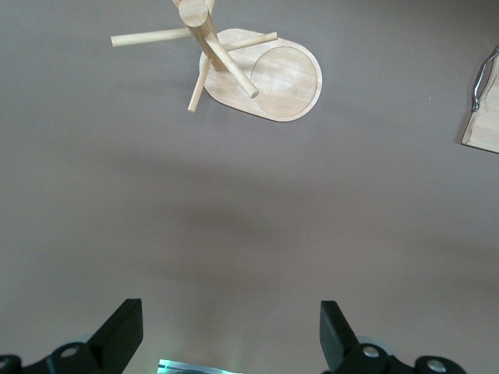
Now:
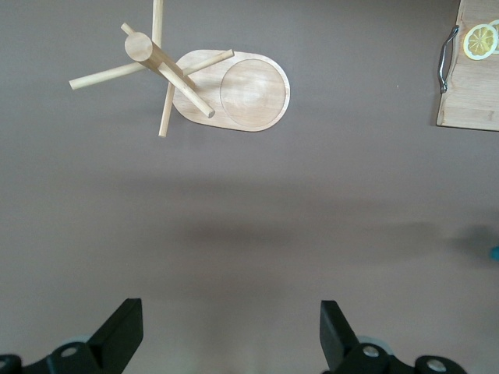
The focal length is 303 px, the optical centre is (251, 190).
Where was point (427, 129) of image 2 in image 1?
[451, 146]
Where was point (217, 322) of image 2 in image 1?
[210, 306]
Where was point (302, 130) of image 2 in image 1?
[327, 128]
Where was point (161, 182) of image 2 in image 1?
[175, 158]
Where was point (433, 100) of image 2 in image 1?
[462, 118]
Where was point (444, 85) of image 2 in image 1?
[476, 104]
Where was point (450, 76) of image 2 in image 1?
[484, 96]
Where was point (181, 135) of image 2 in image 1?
[203, 114]
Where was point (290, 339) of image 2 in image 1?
[279, 334]
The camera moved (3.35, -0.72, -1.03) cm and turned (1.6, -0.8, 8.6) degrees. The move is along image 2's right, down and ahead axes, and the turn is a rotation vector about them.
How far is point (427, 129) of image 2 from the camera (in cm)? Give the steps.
Same point in image 1: (451, 146)
Lens distortion: small
Without the rotation = (451, 146) rotated by (-1.6, 0.8, -8.6) degrees = (448, 124)
Parallax in x = 448 - 427 = 21 px
Pixels from centre = 448 - 251 = 197 px
Depth = (focal length × move right - pixels from centre × move ahead) / parallax = (303 × 3.35 - 197 × (-1.03)) / 21 = (1015.05 - (-202.91)) / 21 = 1217.96 / 21 = 58.0 cm
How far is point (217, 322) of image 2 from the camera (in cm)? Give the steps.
Same point in image 1: (210, 306)
Lens distortion: small
Without the rotation = (210, 306) rotated by (-1.6, 0.8, -8.6) degrees = (232, 320)
Parallax in x = 232 - 217 = 15 px
Pixels from centre = 232 - 251 = -19 px
Depth = (focal length × move right - pixels from centre × move ahead) / parallax = (303 × 3.35 - (-19) × (-1.03)) / 15 = (1015.05 - 19.57) / 15 = 995.48 / 15 = 66.4 cm
